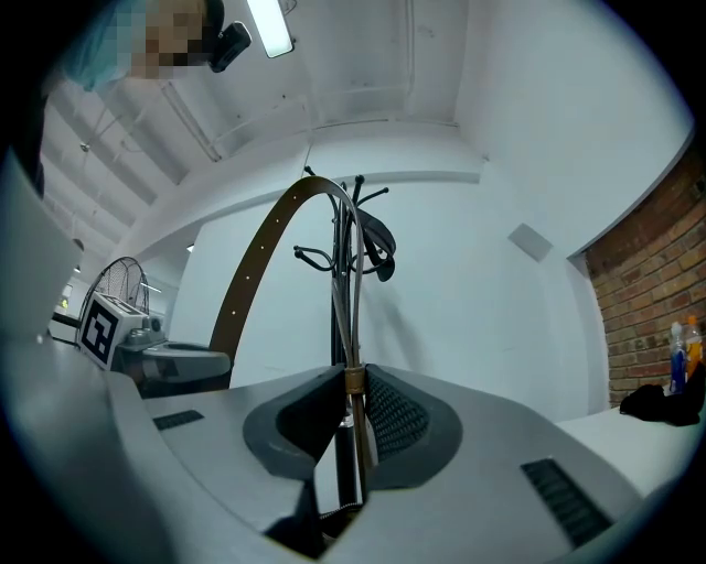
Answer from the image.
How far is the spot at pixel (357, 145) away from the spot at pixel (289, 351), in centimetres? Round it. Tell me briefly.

I get 154 centimeters.

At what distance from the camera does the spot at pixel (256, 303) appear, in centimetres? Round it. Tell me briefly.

About 78 centimeters from the camera.

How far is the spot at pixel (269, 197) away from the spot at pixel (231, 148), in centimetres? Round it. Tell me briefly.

Close to 176 centimeters.

